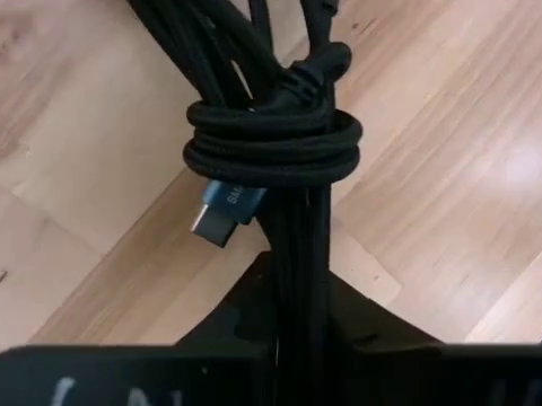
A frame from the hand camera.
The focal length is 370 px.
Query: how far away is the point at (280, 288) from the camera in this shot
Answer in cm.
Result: Looks like 8.6 cm.
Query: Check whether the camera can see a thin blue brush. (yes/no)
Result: No
